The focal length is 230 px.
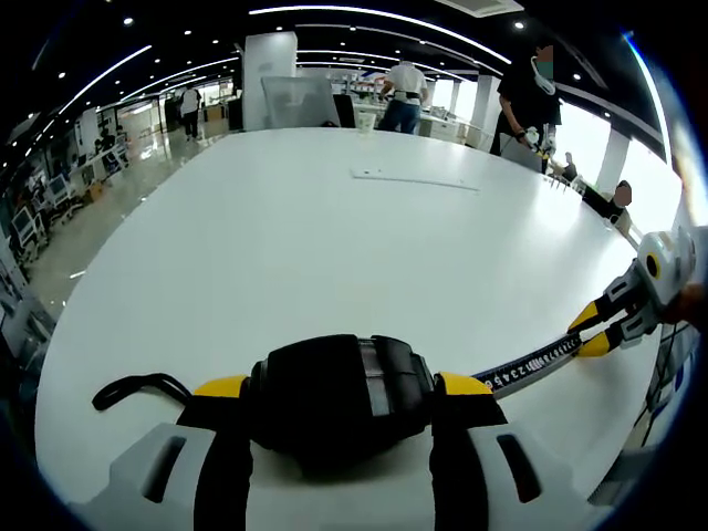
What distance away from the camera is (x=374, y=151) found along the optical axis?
589mm

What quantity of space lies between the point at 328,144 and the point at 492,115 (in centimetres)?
543.2

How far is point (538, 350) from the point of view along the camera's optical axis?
160mm

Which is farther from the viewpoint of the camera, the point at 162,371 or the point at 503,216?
the point at 503,216

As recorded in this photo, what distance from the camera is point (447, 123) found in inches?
106.37

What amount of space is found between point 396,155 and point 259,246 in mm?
492

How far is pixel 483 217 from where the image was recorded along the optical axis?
360 mm

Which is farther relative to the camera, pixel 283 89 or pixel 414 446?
pixel 283 89

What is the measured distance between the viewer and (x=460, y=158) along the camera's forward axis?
68.0 centimetres

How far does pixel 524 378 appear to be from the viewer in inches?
5.61

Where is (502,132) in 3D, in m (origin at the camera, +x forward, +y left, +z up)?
(1.031, -0.948, 0.852)

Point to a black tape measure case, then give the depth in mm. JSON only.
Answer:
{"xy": [337, 389], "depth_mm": 69}

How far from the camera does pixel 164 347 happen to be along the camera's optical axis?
0.147 m

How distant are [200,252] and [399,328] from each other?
0.234 m

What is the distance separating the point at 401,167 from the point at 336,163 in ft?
0.482

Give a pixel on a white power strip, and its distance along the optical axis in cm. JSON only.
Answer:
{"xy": [414, 177], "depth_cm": 45.3}

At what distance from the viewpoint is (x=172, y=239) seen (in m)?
0.253

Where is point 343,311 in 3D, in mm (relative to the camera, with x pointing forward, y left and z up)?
(197, 5, -35)

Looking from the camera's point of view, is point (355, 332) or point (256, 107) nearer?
point (355, 332)
